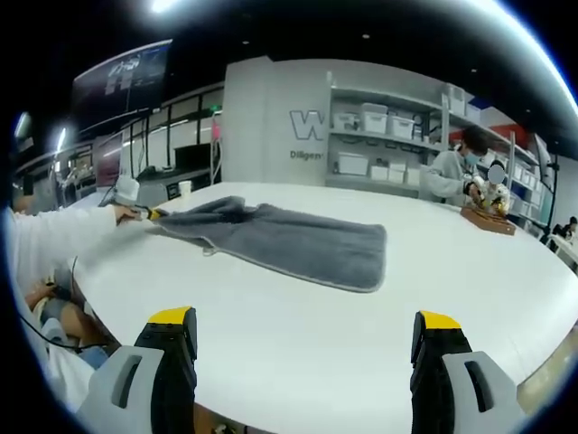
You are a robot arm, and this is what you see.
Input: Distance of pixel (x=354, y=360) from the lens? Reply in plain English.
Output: Somewhere near 7.3 in.
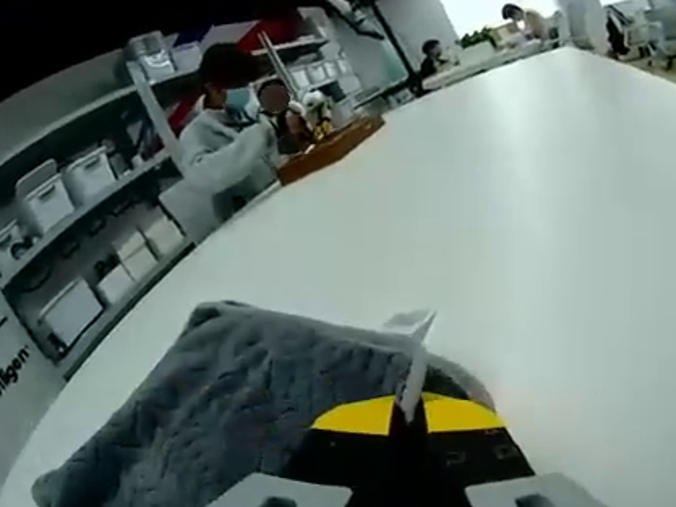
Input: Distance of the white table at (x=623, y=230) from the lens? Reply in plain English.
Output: Somewhere near 5.6 in.
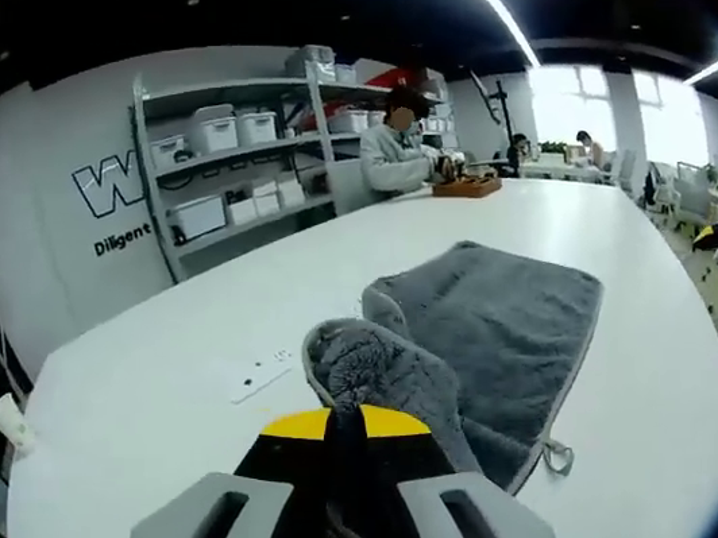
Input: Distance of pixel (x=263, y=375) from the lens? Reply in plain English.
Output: Somewhere near 12.4 in.
